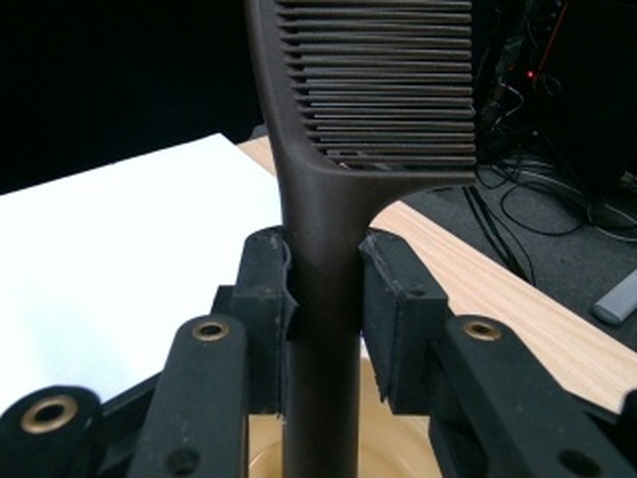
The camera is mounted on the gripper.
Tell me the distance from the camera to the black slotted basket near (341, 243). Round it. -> Not found.
please estimate depth for point (106, 267)
Round it. -> Around 0.31 m.
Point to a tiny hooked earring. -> Can't see any tiny hooked earring.
What depth would a depth sensor at the camera report for the ridged comb near (363, 90)? Round it. -> Around 0.09 m.
